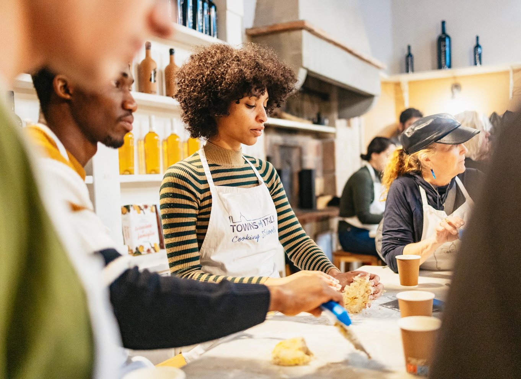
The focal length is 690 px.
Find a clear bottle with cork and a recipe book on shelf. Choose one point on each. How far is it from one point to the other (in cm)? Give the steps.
Clear bottle with cork: pixel (152, 149), depth ≈ 325.9 cm
Recipe book on shelf: pixel (142, 229), depth ≈ 316.6 cm
Offset in the image plane ≈ 37.0 cm
Depth offset = 325.9 − 316.6 = 9.3 cm
Total distance = √(offset in the image plane² + depth offset²) = √(37.0² + 9.3²) = 38.2 cm
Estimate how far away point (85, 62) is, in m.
1.185
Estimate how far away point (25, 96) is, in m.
2.709
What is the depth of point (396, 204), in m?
2.664
